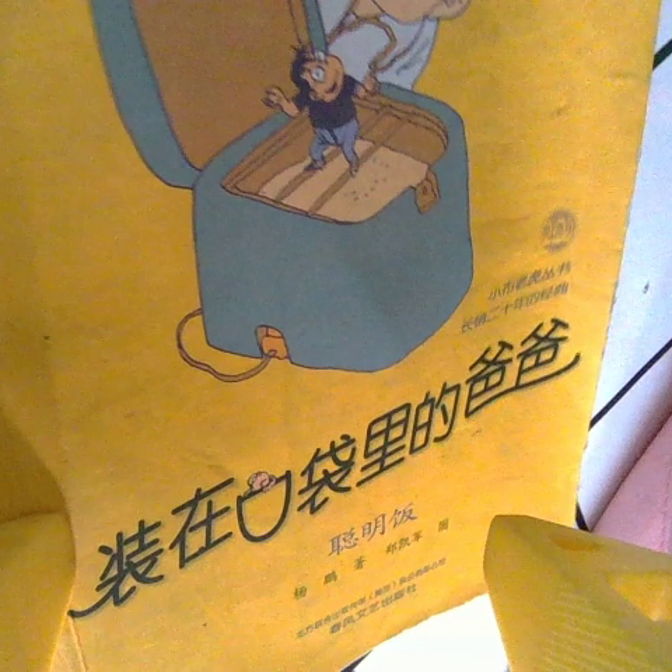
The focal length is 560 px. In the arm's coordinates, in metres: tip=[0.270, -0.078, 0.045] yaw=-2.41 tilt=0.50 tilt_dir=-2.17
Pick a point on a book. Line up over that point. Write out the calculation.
Book: at (244, 280)
Where the gripper would land: (227, 477)
Offset right in the image ≈ 0.004 m
Offset up in the image ≈ 0.040 m
Image right, in the arm's axes = (cos(yaw), sin(yaw)) = (cos(-2.41), sin(-2.41)) = (-0.744, -0.668)
Image up, in the arm's axes = (-sin(yaw), cos(yaw)) = (0.668, -0.744)
Move = offset right · image right + offset up · image up = 0.004 · (-0.744, -0.668) + 0.040 · (0.668, -0.744) = (0.024, -0.032) m
New position = tip + move = (0.270, -0.078) + (0.024, -0.032) = (0.294, -0.110) m
Length of the move = √(0.024² + (-0.032)²) = 0.040 m
Lined up already (within 0.02 m)? 0.040 ≥ 0.02, so no
